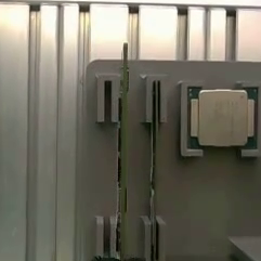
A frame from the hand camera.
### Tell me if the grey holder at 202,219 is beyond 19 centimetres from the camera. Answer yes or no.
yes

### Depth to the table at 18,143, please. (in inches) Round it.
roughly 13 inches

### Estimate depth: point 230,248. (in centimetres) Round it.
roughly 35 centimetres

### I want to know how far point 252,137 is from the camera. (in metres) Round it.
roughly 0.34 metres

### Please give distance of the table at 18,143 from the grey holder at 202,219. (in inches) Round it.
roughly 6 inches

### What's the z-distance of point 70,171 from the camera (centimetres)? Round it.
roughly 34 centimetres

